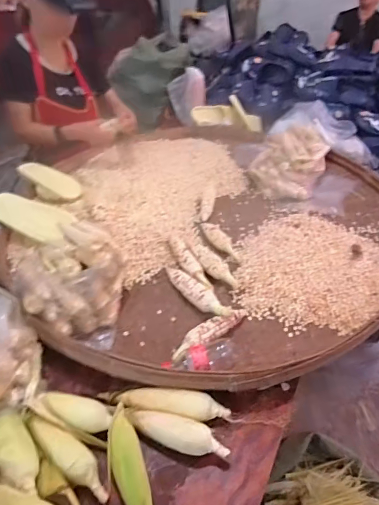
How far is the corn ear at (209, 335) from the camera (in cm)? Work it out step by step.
Edge pixels: (171, 357), (247, 312)
True span ≈ 20.3 cm
Apparent span = √((247 - 171)² + (357 - 312)²) = 88 px
Focal length ≈ 390 px
Depth = focal length · true span / apparent span = 390 · 20.3 / 88 = 90.0 cm
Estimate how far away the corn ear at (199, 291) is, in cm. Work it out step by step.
Edge pixels: (166, 267), (225, 316)
True span ≈ 19.4 cm
Apparent span = √((225 - 166)² + (316 - 267)²) = 77 px
Depth = focal length · true span / apparent span = 390 · 19.4 / 77 = 98.3 cm
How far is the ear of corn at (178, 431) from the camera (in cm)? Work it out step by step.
Edge pixels: (127, 416), (230, 450)
True span ≈ 20.5 cm
Apparent span = √((230 - 127)² + (450 - 416)²) = 108 px
Depth = focal length · true span / apparent span = 390 · 20.5 / 108 = 74.0 cm
